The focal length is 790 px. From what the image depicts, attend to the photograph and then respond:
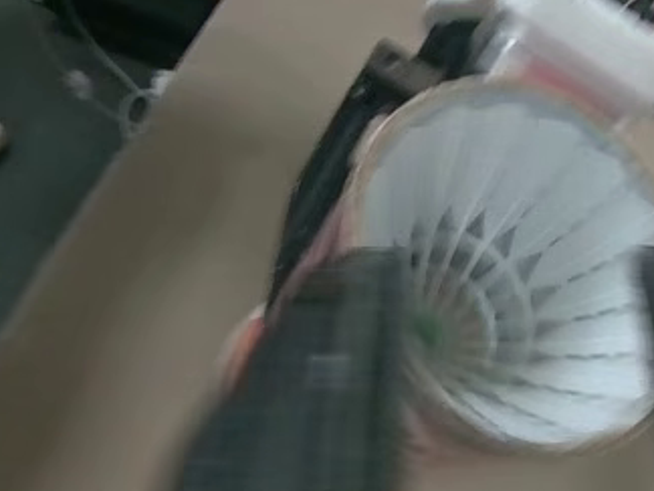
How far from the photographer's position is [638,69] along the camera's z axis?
0.169 metres

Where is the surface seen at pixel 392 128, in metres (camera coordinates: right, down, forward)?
(0.011, -0.021, 0.137)

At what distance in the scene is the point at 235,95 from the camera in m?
0.343

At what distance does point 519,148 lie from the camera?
0.154m

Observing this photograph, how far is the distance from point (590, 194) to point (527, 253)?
18mm

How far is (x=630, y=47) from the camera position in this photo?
16.9cm

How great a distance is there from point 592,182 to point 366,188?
4.7 cm

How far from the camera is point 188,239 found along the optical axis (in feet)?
0.956

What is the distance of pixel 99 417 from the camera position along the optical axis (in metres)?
0.245

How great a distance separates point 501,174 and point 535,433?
0.172 ft

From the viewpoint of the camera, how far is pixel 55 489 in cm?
23.0

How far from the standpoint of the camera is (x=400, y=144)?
0.141 metres

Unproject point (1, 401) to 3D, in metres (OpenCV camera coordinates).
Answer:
(-0.091, 0.043, 0.241)

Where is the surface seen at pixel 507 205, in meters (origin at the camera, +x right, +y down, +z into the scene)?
(0.037, -0.008, 0.158)

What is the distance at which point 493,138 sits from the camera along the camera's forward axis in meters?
0.153
